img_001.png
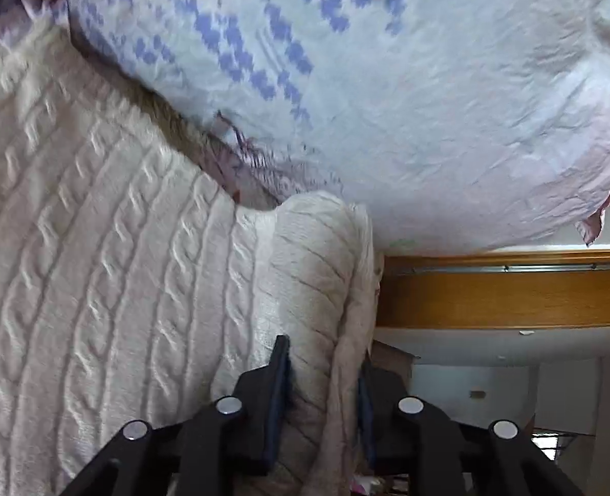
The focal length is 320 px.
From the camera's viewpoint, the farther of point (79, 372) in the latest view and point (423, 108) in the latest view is point (423, 108) in the latest view.
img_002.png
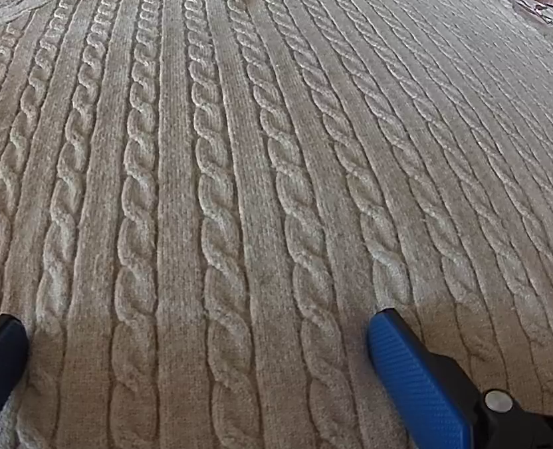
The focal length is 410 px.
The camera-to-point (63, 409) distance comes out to 88mm.
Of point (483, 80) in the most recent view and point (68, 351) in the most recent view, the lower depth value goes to point (68, 351) in the most recent view.
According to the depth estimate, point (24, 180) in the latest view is 130mm from the camera.
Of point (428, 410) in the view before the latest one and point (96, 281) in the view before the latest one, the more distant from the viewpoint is point (96, 281) in the view before the latest one.
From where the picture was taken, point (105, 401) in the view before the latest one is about 82mm away.
